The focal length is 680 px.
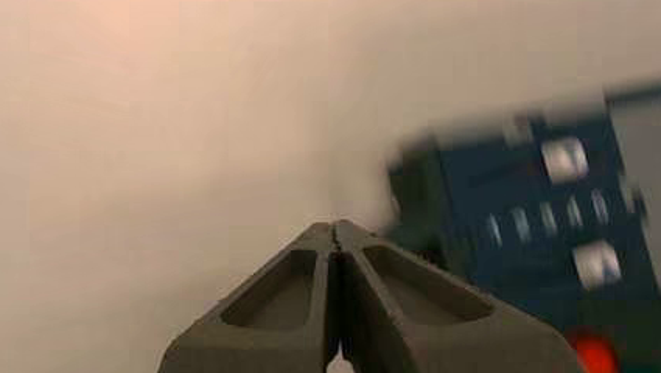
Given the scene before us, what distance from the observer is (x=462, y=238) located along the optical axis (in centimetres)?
35.6

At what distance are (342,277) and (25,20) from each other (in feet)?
1.227

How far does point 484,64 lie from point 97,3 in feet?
0.858

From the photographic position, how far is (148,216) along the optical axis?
1.373 feet

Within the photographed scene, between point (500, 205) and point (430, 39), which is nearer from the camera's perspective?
point (500, 205)

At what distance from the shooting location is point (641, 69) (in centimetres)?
47.5

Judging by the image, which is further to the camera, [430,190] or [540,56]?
[540,56]

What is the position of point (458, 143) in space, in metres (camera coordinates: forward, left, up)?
(0.360, -0.067, 0.023)

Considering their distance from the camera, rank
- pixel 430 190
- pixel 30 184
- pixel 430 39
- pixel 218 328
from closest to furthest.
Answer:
1. pixel 218 328
2. pixel 430 190
3. pixel 30 184
4. pixel 430 39

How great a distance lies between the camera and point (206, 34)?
17.04 inches

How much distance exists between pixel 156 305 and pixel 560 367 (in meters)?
0.364

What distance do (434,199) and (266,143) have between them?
0.416 feet

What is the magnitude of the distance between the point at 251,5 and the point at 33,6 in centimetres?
14.2

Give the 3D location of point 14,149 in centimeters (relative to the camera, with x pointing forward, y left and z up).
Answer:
(40.9, 19.8, 2.3)

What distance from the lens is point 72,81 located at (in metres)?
0.418

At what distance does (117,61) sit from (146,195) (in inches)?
3.50

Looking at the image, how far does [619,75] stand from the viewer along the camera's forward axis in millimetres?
472

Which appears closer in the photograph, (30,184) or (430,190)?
(430,190)

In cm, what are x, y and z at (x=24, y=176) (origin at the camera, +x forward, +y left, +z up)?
(40.9, 19.1, 0.6)

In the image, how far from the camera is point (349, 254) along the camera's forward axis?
12.1 cm

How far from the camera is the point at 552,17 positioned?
1.538ft

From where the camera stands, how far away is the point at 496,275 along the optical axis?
0.357m

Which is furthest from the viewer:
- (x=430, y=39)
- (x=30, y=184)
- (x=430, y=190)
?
(x=430, y=39)
